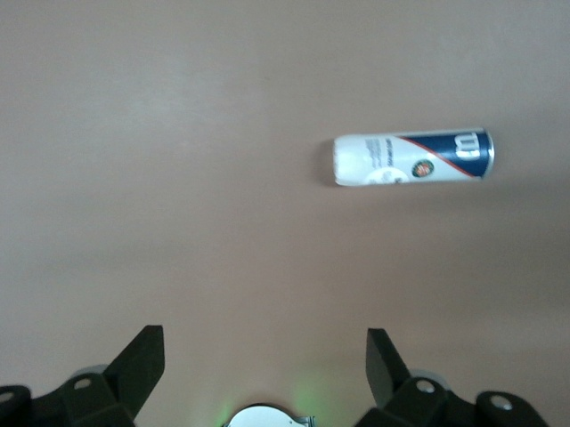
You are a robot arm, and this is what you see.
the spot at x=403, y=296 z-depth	61.0 centimetres
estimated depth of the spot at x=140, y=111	54.2 centimetres
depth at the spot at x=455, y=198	55.7 centimetres
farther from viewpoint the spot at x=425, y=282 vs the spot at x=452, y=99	the spot at x=425, y=282
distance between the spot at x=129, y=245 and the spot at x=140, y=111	23.3 centimetres
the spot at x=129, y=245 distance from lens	60.9 centimetres
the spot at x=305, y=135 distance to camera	54.0 centimetres
